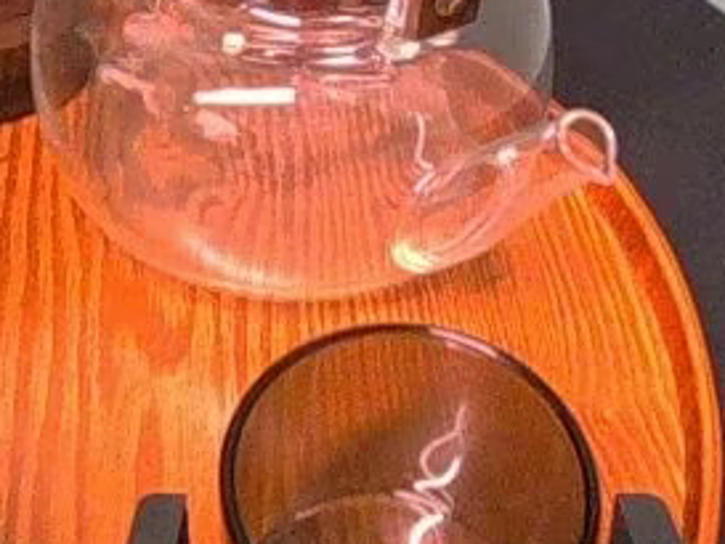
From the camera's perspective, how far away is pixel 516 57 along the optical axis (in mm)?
256

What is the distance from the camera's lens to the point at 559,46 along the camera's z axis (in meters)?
0.38

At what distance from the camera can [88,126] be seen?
265 mm

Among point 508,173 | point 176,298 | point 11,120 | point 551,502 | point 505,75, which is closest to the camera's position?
point 551,502

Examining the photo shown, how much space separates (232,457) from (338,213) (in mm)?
83

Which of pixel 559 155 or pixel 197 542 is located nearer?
pixel 559 155

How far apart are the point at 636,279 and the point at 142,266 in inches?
5.50

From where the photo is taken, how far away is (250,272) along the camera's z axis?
10.49 inches

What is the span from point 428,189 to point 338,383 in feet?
0.20

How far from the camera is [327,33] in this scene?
0.780ft

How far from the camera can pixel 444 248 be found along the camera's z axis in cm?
25.6

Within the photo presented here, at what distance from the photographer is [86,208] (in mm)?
281

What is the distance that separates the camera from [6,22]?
29.9 cm

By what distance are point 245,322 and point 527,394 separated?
101mm

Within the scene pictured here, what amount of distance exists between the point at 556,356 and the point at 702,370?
1.46 inches

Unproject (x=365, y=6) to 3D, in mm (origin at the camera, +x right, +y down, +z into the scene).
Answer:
(1, -61, 237)

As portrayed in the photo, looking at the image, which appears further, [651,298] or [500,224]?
[651,298]

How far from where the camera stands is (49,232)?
29.7 cm

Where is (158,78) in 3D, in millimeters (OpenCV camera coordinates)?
(-49, -47, 249)

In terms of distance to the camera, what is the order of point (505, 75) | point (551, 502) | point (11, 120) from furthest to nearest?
1. point (11, 120)
2. point (505, 75)
3. point (551, 502)

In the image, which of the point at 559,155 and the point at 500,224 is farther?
the point at 500,224

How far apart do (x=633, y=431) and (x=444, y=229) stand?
0.232 ft

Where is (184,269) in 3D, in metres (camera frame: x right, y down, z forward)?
(-0.046, -0.001, 0.273)
